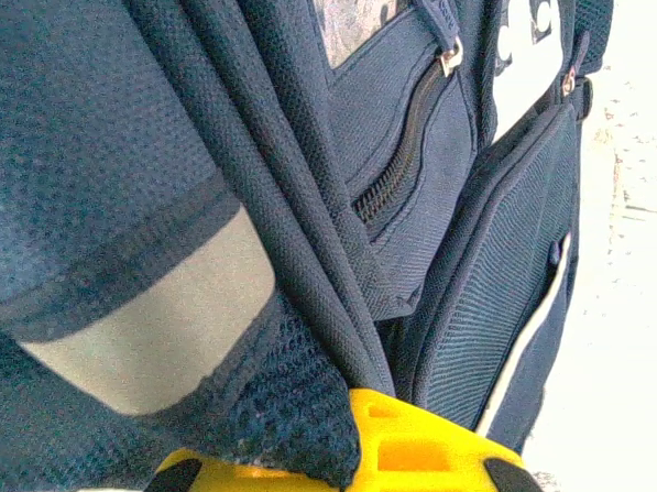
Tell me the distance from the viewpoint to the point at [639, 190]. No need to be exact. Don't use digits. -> sixty-eight centimetres
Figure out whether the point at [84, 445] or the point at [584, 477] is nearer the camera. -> the point at [84, 445]
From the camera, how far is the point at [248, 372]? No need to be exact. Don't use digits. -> six centimetres
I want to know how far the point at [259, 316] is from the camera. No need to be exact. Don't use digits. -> seven centimetres
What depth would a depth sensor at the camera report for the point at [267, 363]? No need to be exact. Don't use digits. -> seven centimetres
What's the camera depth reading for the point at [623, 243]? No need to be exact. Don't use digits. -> seventy-three centimetres
